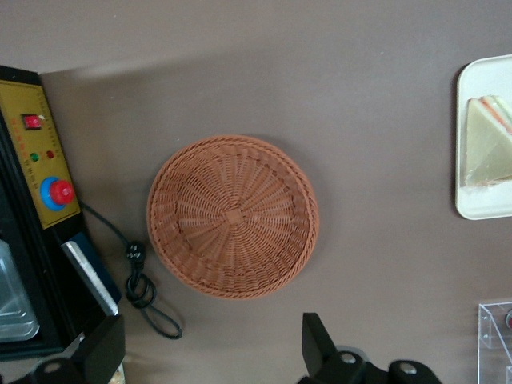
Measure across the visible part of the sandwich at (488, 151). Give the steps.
True span ≈ 14.5 cm
Opposite edges: (488, 96), (488, 185)
Span in pixels = 185 - 96 = 89 px
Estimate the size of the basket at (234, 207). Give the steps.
True span ≈ 29.1 cm
Opposite edges: (147, 217), (318, 217)
Span in pixels = 318 - 147 = 171 px
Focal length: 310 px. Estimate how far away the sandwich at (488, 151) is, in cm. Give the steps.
Distance = focal length * true span / span in pixels = 310 * 14.5 / 89 = 50.5 cm
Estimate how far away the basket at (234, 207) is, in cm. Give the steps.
Distance = focal length * true span / span in pixels = 310 * 29.1 / 171 = 52.8 cm
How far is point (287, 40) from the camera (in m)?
0.502
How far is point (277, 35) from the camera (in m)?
0.501
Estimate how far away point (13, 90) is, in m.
0.474
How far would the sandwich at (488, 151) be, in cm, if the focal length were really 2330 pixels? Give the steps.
Distance = focal length * true span / span in pixels = 2330 * 14.5 / 89 = 379.6 cm
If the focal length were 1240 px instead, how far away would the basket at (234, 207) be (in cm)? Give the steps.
Distance = focal length * true span / span in pixels = 1240 * 29.1 / 171 = 211.0 cm
